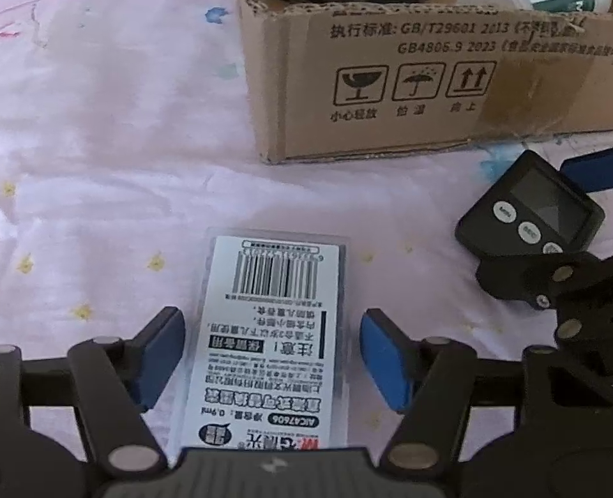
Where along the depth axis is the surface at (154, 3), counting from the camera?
Roughly 26.1 centimetres.
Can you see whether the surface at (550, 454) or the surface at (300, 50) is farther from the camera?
The surface at (300, 50).
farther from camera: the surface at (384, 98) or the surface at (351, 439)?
The surface at (384, 98).
